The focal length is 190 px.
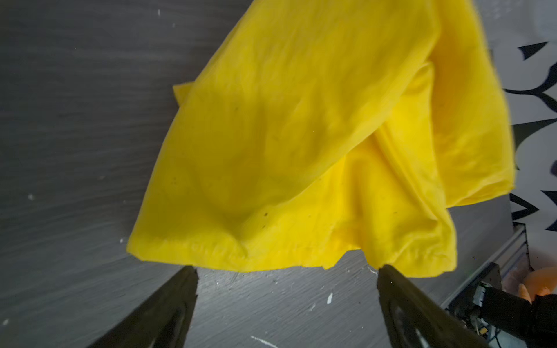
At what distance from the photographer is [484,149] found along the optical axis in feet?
0.488

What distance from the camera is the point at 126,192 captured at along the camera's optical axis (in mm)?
151

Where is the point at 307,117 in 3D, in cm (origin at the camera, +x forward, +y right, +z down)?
(12.3, 1.5, -3.0)

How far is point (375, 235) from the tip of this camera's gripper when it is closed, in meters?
0.110

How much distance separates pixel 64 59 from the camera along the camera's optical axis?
0.138 metres

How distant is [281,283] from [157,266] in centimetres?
12.0

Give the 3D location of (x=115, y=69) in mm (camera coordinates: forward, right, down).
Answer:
(151, -131, -71)

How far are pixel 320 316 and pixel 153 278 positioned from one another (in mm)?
183

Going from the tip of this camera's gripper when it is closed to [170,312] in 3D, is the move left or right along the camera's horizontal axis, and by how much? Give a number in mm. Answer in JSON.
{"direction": "left", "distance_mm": 43}

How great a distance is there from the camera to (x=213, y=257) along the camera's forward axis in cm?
15.4

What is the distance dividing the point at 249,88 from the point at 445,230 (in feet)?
0.610

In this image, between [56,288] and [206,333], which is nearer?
[56,288]

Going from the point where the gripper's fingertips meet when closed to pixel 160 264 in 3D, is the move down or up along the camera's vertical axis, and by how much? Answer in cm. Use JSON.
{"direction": "down", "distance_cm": 2.3}

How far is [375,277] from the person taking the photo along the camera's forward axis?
273 mm

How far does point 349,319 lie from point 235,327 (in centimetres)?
15.1

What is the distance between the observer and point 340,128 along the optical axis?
0.115 meters

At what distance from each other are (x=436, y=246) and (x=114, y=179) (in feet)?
0.860

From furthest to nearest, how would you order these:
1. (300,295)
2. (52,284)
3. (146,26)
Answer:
(300,295)
(146,26)
(52,284)

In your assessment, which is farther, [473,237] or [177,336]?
[473,237]

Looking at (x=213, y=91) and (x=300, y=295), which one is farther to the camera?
(x=300, y=295)

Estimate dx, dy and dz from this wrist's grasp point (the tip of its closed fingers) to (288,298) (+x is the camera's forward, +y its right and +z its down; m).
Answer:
(0.117, 0.006, 0.082)

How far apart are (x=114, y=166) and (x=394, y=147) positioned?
0.699 ft

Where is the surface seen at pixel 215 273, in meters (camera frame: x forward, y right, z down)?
(0.179, -0.063, 0.091)

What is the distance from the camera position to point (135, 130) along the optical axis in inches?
6.10

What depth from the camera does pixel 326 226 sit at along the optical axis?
0.190 m

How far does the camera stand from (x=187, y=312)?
8.8cm

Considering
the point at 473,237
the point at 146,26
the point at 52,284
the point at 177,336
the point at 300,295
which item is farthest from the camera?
the point at 473,237
